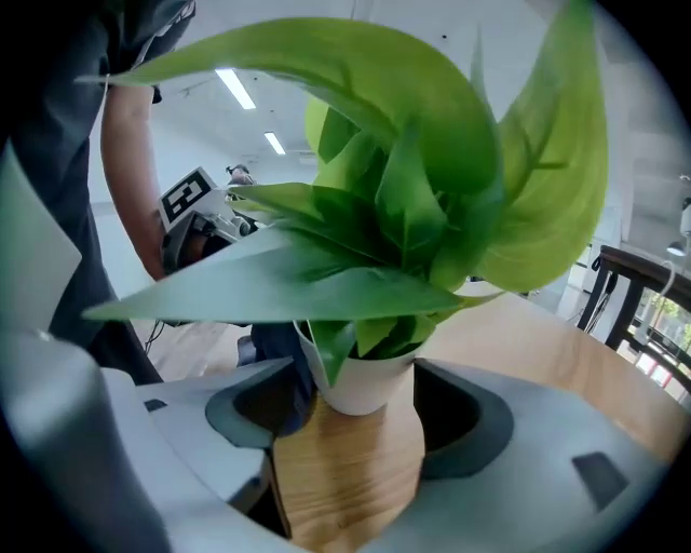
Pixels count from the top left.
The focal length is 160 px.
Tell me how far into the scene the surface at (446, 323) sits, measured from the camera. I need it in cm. 29.8cm
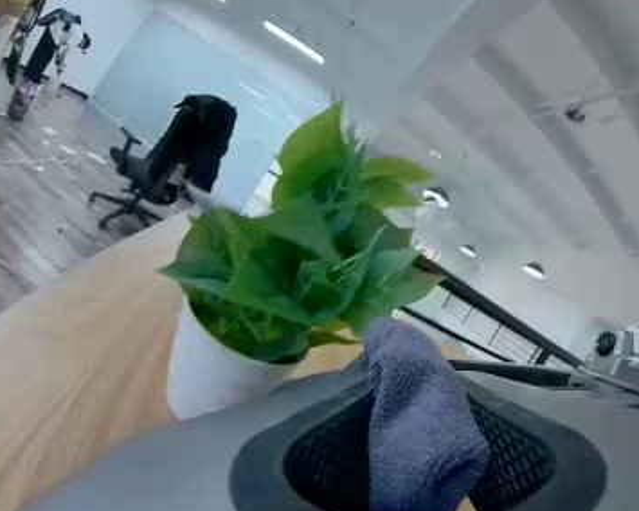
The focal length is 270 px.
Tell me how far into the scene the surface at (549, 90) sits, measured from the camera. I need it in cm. 218.2cm
